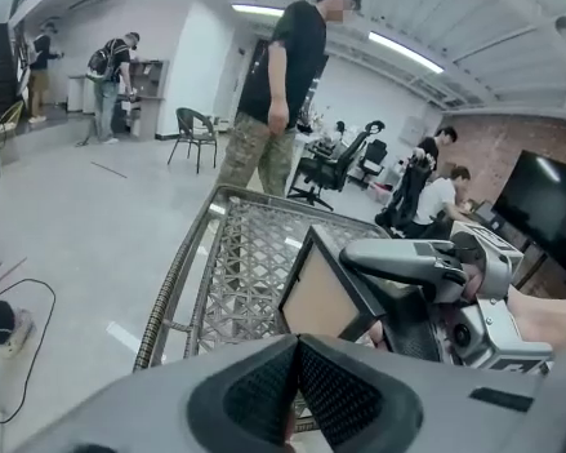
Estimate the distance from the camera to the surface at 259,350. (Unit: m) Looks like 0.09 m.
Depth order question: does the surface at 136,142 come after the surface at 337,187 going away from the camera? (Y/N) Y
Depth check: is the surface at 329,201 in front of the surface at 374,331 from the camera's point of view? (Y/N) N
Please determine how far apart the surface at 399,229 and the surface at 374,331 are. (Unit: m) ~2.19 m
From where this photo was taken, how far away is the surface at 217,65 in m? 3.19 m or so.
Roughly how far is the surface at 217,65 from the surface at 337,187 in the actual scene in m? Somewhere around 3.54 m.
